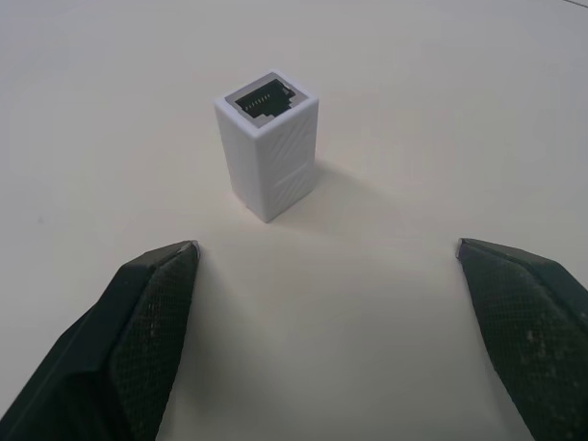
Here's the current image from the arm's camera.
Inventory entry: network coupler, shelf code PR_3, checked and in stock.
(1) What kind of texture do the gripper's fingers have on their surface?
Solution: a fine, grid-like texture
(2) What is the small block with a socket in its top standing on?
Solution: a pale, plain surface
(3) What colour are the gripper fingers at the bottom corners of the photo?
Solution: The gripper fingers are black.
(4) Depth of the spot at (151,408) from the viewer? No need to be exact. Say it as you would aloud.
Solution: sixty-eight millimetres
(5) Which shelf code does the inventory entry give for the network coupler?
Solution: The shelf code given is PR_3.
